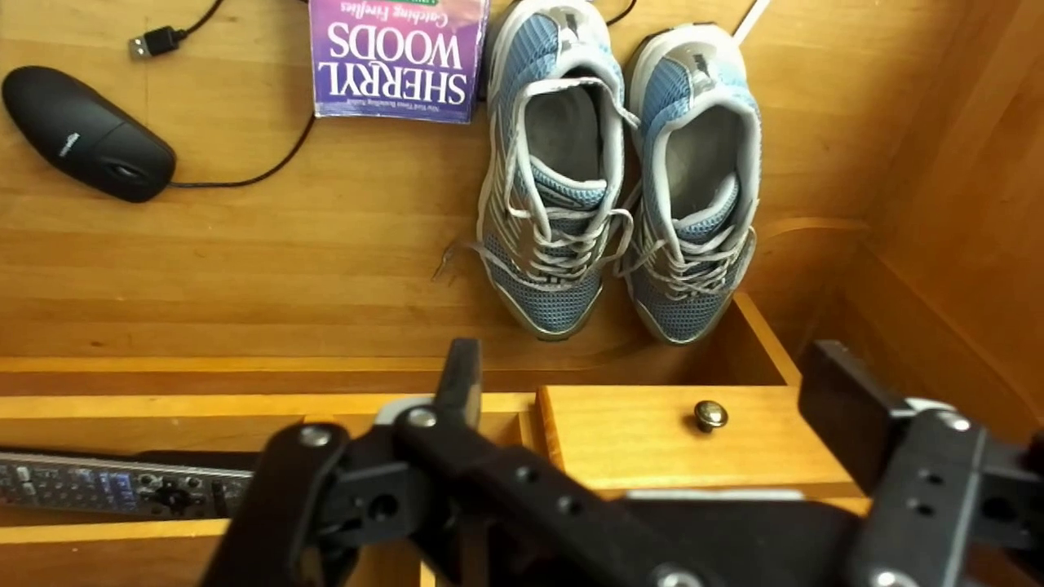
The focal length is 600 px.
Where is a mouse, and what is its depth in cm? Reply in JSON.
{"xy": [90, 134], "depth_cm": 39.5}
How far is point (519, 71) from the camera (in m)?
0.35
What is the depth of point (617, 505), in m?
0.08
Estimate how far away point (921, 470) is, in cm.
9.3
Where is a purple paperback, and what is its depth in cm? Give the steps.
Location: (395, 60)
Opposite edges: (311, 62), (481, 62)
Apparent span = 481 − 311 = 170 px
True span ≈ 10.5 cm
Distance = focal length × true span / apparent span = 600 × 10.5 / 170 = 37.1 cm
